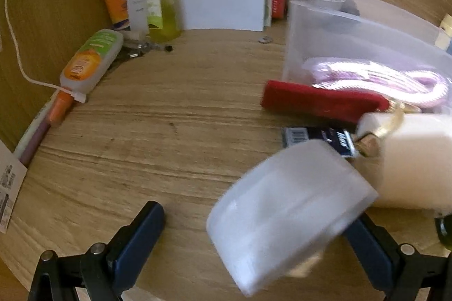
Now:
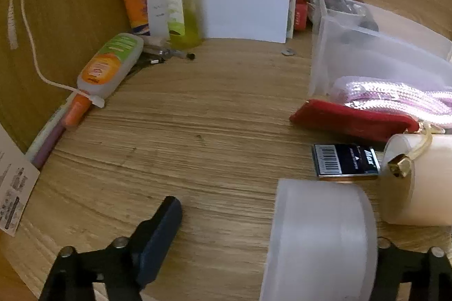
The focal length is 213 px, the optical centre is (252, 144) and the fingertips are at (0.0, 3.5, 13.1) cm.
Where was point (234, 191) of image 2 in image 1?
[205, 176]
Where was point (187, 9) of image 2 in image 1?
[165, 3]
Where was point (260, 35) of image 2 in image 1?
[238, 24]
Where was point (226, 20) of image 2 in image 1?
[204, 11]
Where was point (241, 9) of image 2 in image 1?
out of view
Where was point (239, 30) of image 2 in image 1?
[217, 20]
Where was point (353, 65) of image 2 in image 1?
[328, 49]
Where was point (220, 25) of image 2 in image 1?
[198, 16]
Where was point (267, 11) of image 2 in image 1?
[243, 0]
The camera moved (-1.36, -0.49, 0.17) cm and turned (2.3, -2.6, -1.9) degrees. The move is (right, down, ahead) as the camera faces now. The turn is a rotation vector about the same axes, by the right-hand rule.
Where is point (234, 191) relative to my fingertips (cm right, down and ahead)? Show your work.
Same point in image 1: (205, 176)
Lens distortion: too large to triangulate
Depth: about 13.0 cm
Right of the camera = (x - centre x) * depth / focal length = (234 - 252) * 13.0 / 213 = -1.1 cm
Down from the camera = (y - centre y) * depth / focal length = (191 - 144) * 13.0 / 213 = 2.9 cm
Offset = (right, down, depth) - fingertips = (-1.1, 2.9, 13.0) - (0.0, 3.5, 13.1) = (-1.1, -0.6, -0.1) cm
Between the fingers? yes
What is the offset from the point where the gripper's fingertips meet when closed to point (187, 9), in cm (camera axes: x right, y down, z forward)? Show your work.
Same point in image 1: (165, 3)
Lens distortion: too large to triangulate
Depth: about 22.6 cm
Right of the camera: about -8.5 cm
Down from the camera: about -17.4 cm
Offset = (right, down, depth) - fingertips = (-8.5, -17.4, 22.6) - (0.0, 3.5, 13.1) = (-8.5, -20.9, 9.5) cm
Between the fingers? no
